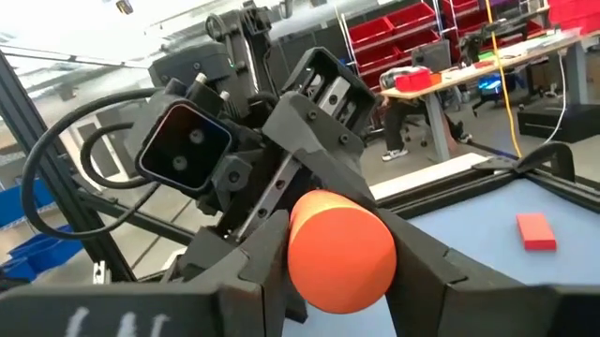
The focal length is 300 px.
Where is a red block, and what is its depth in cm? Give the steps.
Location: (538, 239)
Edge pixels: (521, 236), (551, 228)
Span in pixels = √((551 - 521)² + (236 - 228)²) = 31 px
Physical span ≈ 3.5 cm
Depth = focal length × physical span / span in pixels = 300 × 3.5 / 31 = 33.9 cm
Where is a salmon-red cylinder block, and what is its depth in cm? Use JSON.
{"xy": [340, 249], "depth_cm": 7.6}
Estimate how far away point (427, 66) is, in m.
2.461
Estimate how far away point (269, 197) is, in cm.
18.5
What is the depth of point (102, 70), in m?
4.365
